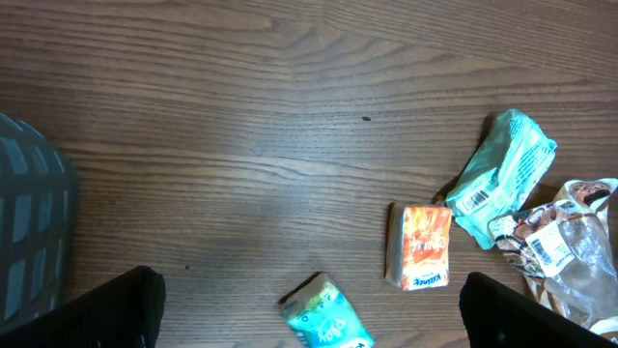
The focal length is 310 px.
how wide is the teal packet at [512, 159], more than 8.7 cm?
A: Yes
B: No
B: No
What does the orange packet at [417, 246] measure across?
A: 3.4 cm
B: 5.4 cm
B: 5.4 cm
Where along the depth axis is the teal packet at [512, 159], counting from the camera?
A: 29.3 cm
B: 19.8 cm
A: 29.3 cm
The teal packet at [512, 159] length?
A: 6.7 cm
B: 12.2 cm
B: 12.2 cm
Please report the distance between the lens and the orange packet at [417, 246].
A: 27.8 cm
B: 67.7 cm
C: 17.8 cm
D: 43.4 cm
A: 27.8 cm
